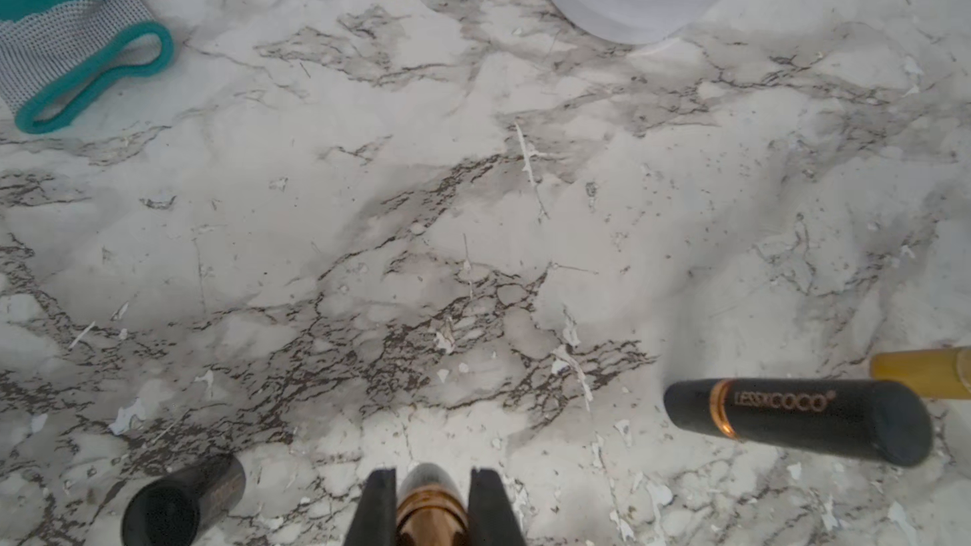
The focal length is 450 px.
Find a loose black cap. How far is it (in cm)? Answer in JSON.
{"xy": [177, 508], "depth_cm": 11.9}
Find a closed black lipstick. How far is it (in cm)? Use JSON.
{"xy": [804, 424], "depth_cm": 12.8}
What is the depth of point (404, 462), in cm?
17.0
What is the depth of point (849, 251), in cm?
21.7
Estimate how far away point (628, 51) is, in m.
0.232
